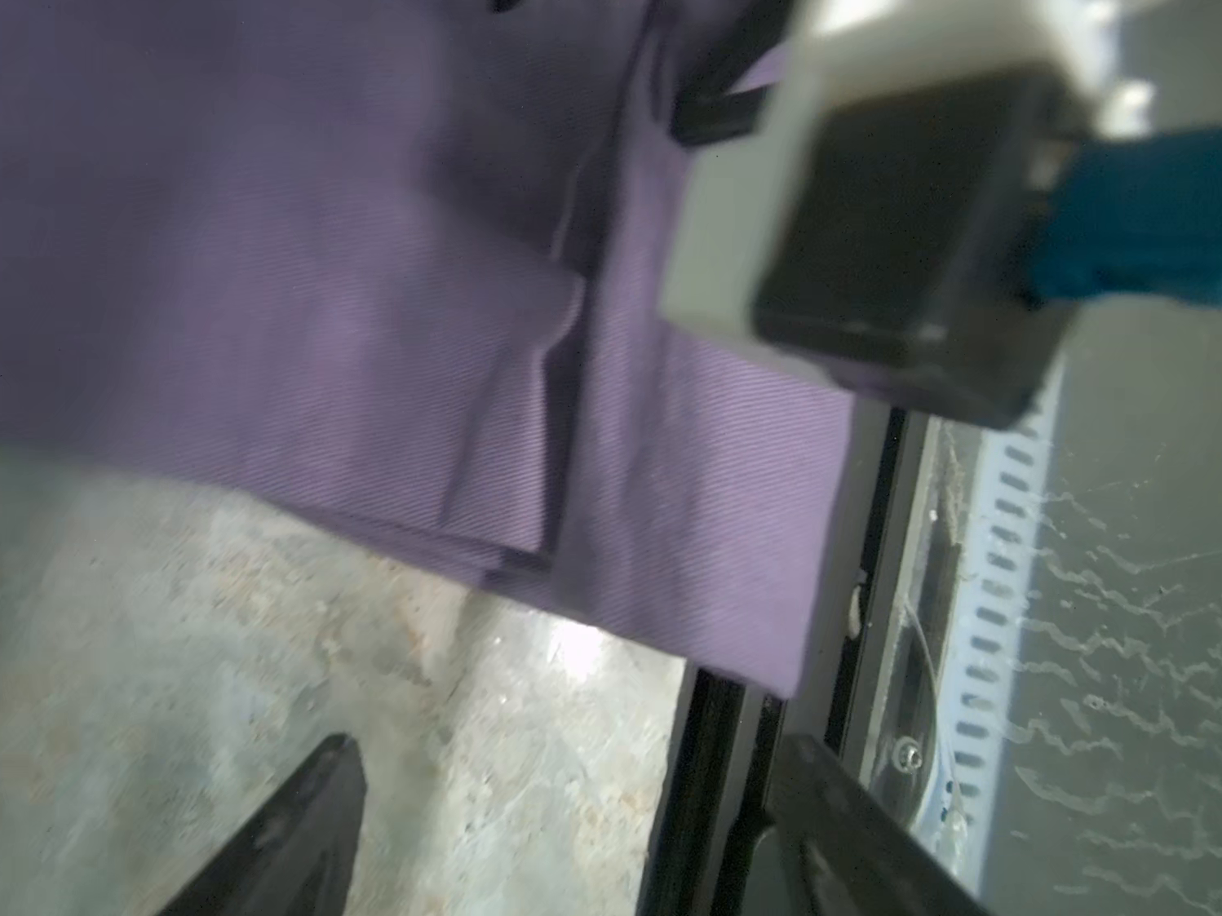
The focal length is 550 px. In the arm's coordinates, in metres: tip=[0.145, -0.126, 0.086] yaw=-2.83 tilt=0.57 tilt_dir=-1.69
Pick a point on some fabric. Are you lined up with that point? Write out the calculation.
Fabric: pixel (236, 216)
Where the gripper would land: (503, 621)
Gap right in the picture ≈ -0.072 m
Gap up in the picture ≈ 0.107 m
Picture right, in the arm's axes = (cos(yaw), sin(yaw)) = (cos(-2.83), sin(-2.83)) = (-0.952, -0.307)
Picture up, in the arm's axes = (-sin(yaw), cos(yaw)) = (0.307, -0.952)
Move = gap right · picture right + gap up · picture up = -0.072 · (-0.952, -0.307) + 0.107 · (0.307, -0.952) = (0.101, -0.080) m
New position = tip + move = (0.145, -0.126) + (0.101, -0.080) = (0.246, -0.206) m
Length of the move = √(0.101² + (-0.080)²) = 0.129 m
Lined up (within 0.02 m)? 0.129 ≥ 0.02, so no
